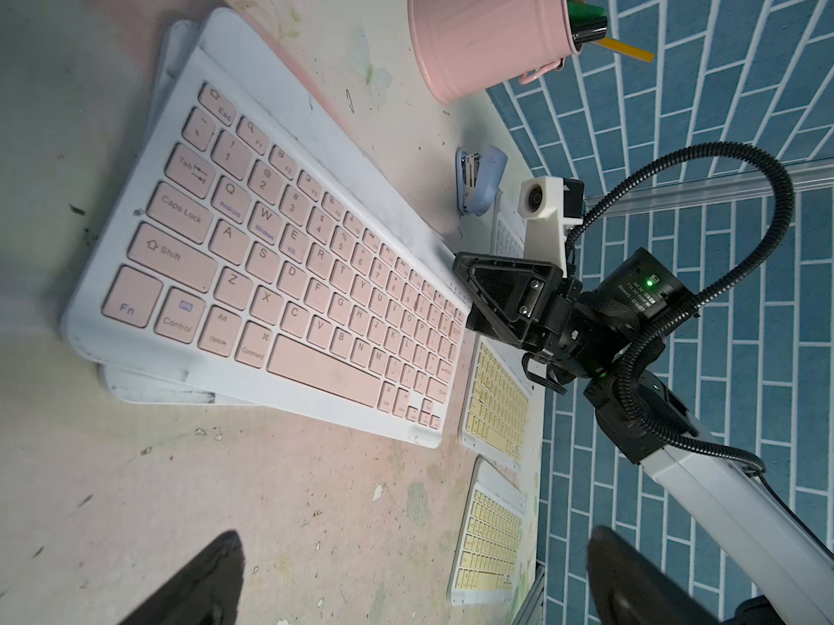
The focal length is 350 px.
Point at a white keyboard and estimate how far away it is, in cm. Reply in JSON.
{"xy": [268, 289], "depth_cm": 17.4}
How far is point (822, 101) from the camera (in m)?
0.45
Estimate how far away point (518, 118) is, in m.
0.51
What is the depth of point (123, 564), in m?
0.14
